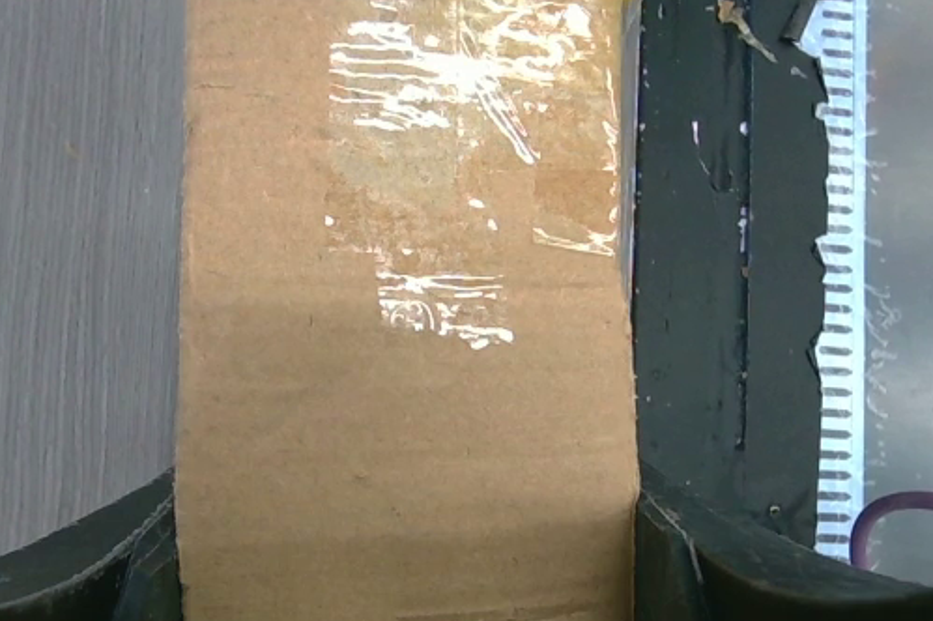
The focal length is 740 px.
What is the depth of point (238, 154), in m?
0.096
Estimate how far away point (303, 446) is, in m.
0.093
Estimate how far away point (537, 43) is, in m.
0.105
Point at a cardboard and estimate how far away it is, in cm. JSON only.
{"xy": [406, 489], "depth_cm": 9.5}
